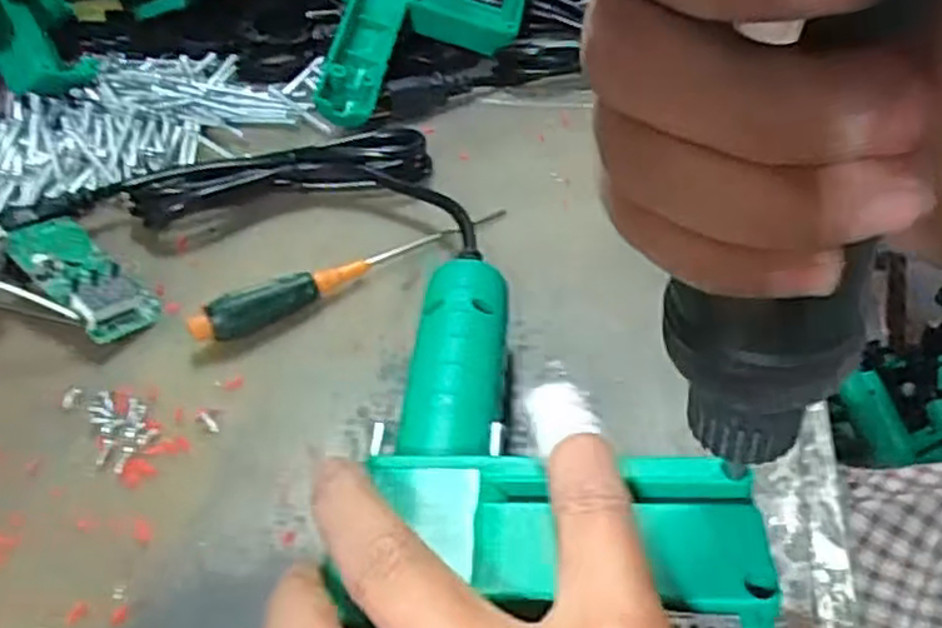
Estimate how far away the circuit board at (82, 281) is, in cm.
37.0
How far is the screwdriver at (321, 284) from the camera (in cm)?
37.0
